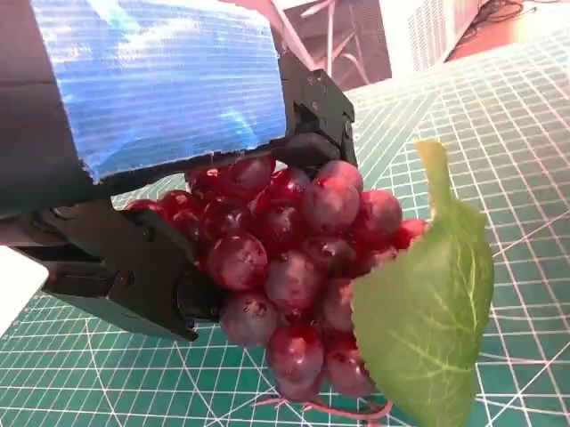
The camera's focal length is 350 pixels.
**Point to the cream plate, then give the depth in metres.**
Not visible.

**Estimate the distance from the camera to the spot at (x=492, y=366). Report lengths in metres. Just the number.**
0.11

